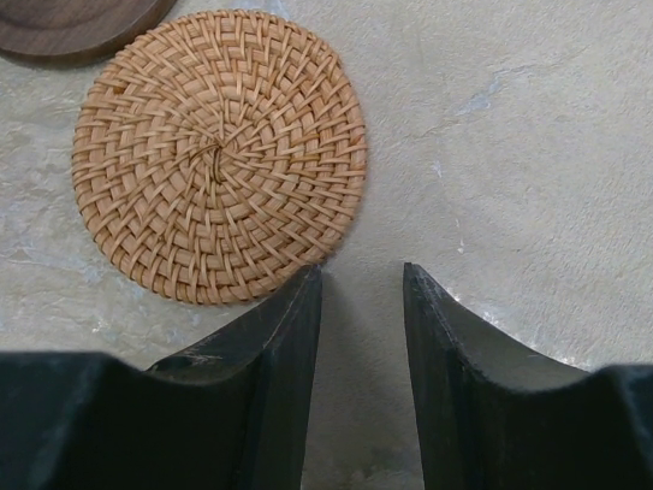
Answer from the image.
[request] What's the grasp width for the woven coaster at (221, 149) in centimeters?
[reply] 9.6 cm
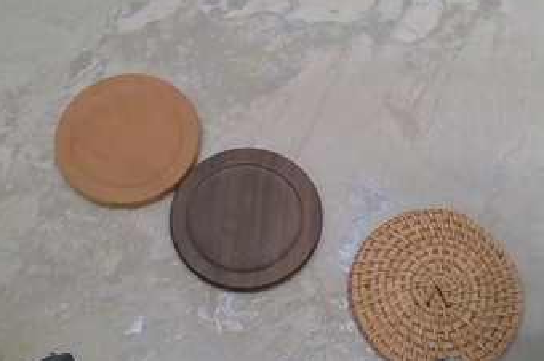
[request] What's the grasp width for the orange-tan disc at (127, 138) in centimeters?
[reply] 8.8 cm
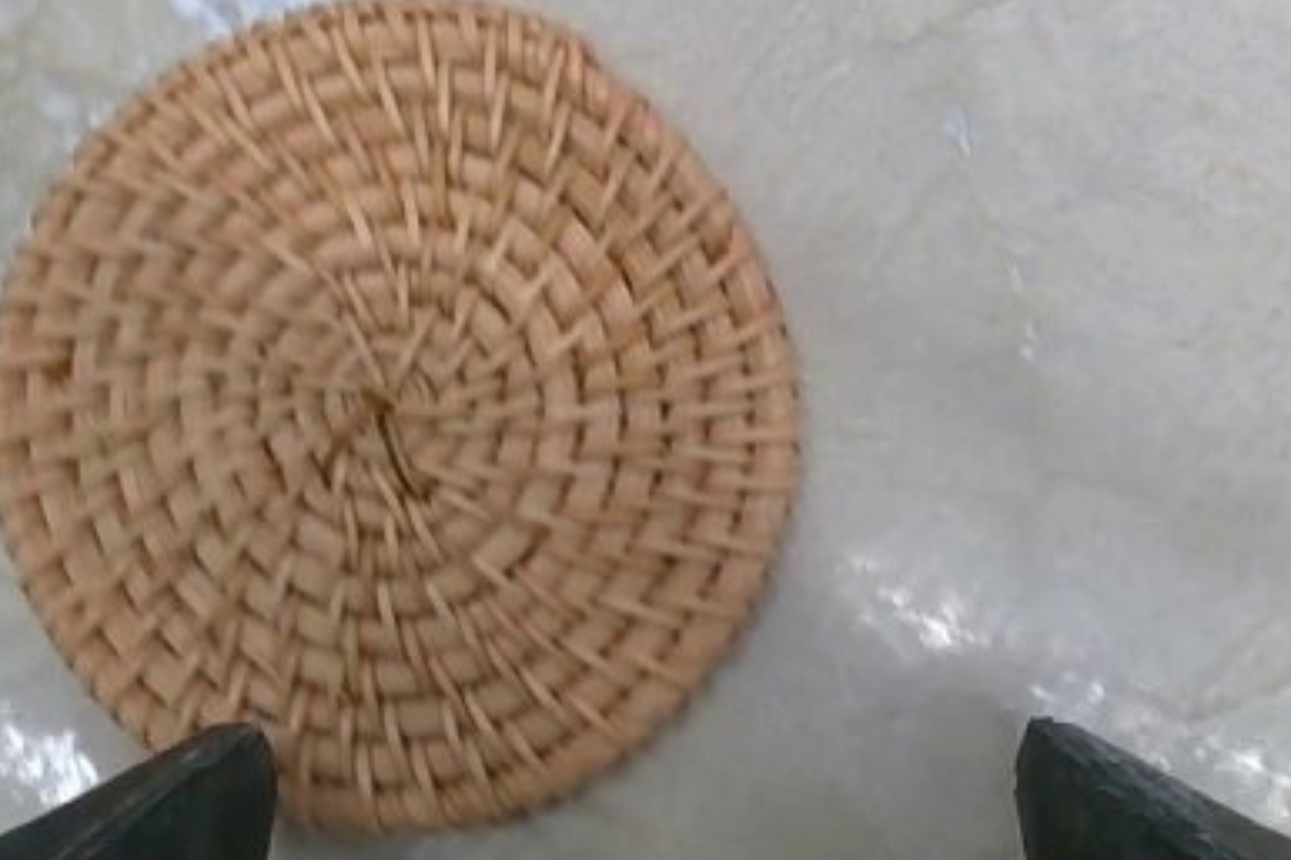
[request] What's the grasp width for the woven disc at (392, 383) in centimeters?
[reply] 9.6 cm
